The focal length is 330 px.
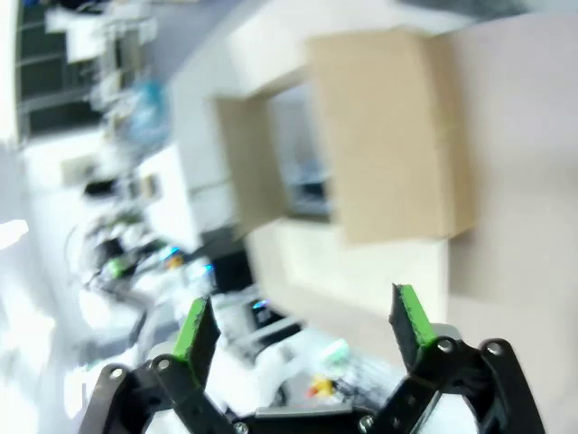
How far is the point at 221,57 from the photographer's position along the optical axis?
2455 millimetres

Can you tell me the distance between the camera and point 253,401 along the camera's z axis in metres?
0.77

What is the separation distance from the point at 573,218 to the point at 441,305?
0.20m

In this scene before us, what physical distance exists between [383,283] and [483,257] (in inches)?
6.00

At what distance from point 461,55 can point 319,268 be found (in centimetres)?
40.8

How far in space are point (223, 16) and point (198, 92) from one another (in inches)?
34.54

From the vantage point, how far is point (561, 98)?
10.33 inches

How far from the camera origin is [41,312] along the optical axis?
3.35m

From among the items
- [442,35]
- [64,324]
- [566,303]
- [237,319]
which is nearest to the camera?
[566,303]

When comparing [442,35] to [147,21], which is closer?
[442,35]

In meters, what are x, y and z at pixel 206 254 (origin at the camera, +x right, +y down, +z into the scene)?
(-0.504, 0.187, 1.941)

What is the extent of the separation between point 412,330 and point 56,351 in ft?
15.80

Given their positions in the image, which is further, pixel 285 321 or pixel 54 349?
pixel 54 349

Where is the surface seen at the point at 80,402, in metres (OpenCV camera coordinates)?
(-2.739, 2.347, 3.221)

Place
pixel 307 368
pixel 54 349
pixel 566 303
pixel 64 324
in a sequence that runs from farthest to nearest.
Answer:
pixel 64 324 → pixel 54 349 → pixel 307 368 → pixel 566 303

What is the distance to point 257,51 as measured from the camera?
0.54m

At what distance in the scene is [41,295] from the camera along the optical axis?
11.874 ft

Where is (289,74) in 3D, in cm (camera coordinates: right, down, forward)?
(0.0, -24.0, 49.3)

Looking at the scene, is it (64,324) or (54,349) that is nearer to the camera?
(54,349)

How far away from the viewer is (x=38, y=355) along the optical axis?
264.1cm

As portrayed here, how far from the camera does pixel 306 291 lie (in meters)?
0.82

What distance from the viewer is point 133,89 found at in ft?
12.04

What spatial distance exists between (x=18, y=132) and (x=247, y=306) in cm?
487.5
